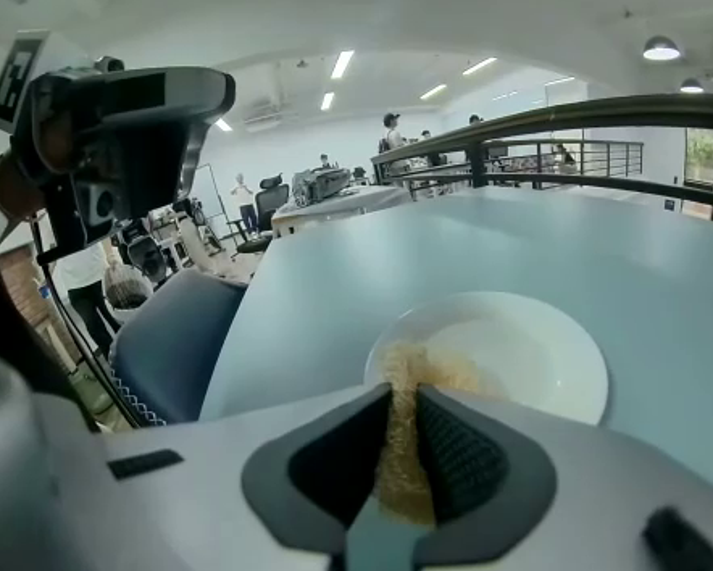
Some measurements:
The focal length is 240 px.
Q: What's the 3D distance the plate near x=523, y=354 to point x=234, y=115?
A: My estimate is 24.1 feet.
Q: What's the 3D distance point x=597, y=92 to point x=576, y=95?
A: My estimate is 1.5 feet.
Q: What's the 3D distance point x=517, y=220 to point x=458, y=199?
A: My estimate is 1.0 feet.
